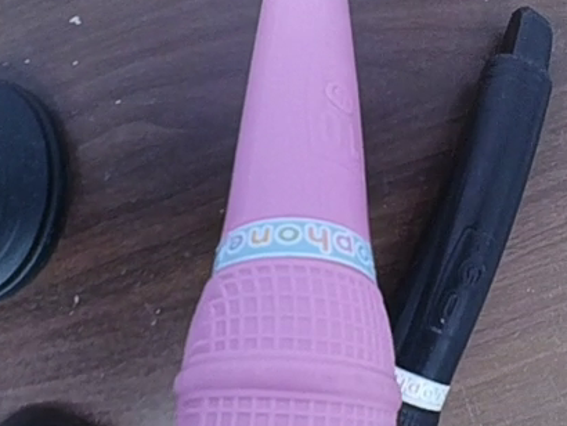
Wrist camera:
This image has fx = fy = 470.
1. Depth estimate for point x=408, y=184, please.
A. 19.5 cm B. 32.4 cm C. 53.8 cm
A
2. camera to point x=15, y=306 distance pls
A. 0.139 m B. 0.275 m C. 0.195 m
C
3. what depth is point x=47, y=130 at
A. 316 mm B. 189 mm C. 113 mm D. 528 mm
B
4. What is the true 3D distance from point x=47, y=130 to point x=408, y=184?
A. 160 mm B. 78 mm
A
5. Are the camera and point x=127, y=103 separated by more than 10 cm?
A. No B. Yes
B
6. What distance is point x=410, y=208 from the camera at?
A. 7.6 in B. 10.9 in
A
